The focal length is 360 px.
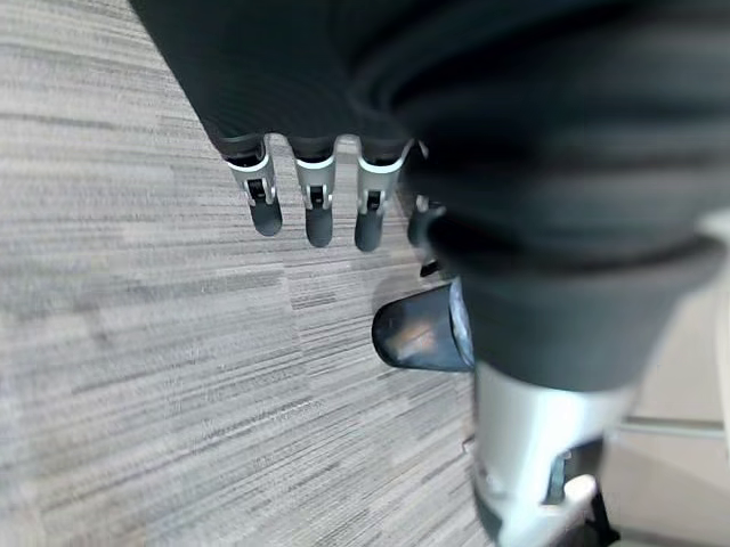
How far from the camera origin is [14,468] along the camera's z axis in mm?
416

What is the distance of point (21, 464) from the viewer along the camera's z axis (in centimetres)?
42.0

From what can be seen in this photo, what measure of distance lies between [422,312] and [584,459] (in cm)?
68.2

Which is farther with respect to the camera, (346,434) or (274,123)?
(346,434)

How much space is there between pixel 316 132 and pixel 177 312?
21.44 inches

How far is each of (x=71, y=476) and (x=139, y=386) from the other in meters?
0.13

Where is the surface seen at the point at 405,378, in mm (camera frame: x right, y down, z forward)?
(76, 196, 817)

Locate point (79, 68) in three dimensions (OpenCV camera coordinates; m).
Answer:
(-0.424, -0.326, 0.514)

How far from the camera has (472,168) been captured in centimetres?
6.2

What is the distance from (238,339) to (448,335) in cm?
39.5

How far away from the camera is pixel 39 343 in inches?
17.64

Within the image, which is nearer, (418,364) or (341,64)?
(341,64)

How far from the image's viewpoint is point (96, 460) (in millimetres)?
466

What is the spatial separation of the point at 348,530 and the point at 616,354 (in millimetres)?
758

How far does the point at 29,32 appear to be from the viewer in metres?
0.48

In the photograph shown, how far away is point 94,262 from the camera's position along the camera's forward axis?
1.625 feet

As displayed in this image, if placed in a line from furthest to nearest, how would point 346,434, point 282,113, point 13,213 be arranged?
point 346,434 → point 13,213 → point 282,113

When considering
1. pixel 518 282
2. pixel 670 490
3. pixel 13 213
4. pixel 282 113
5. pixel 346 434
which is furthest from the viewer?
pixel 670 490

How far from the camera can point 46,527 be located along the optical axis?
1.393ft

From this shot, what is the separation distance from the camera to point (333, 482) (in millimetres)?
671

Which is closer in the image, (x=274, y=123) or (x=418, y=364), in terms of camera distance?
(x=274, y=123)

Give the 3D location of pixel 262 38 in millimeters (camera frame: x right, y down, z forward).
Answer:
(-19, -44, 62)

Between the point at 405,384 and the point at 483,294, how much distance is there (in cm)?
77.8
